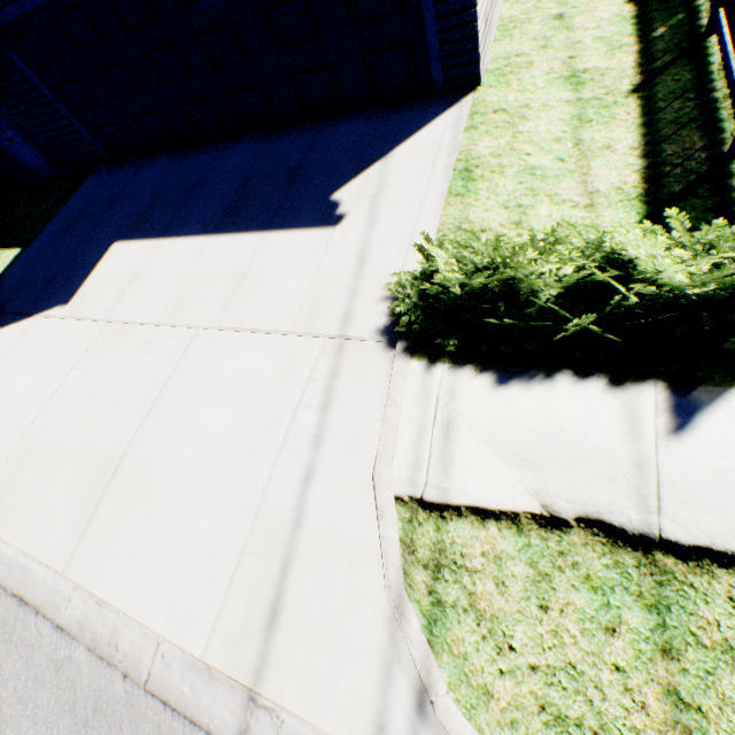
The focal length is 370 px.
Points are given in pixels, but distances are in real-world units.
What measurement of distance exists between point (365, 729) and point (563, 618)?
1.58m

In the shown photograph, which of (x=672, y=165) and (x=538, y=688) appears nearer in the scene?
(x=538, y=688)

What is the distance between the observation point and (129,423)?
4738 millimetres

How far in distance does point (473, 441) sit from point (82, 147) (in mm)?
12445

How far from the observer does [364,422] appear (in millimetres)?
3703

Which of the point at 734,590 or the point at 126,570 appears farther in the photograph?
the point at 126,570

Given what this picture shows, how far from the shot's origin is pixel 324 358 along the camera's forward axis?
429cm

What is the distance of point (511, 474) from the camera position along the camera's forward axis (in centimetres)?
299

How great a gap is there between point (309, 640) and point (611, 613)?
219 cm

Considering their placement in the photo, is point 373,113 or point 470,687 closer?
point 470,687

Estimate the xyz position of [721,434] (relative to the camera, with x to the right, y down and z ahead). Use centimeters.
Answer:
(257, 49, 267)

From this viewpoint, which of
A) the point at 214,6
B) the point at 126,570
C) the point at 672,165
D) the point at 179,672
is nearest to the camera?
the point at 179,672

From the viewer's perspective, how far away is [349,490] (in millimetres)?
3391

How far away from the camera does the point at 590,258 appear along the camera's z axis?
3.04 m

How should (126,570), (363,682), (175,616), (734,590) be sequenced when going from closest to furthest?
1. (734,590)
2. (363,682)
3. (175,616)
4. (126,570)

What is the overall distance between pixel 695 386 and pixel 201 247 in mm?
6822

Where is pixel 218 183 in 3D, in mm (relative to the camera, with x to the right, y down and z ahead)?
(-2958, -3666, 7309)

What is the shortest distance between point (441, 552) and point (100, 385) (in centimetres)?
522

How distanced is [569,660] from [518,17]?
944cm

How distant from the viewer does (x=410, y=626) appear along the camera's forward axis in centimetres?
271

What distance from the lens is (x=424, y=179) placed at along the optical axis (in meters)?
5.31

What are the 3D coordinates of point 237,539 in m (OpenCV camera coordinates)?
(-1.25, 1.65, 3.53)

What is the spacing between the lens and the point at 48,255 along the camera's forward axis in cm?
824
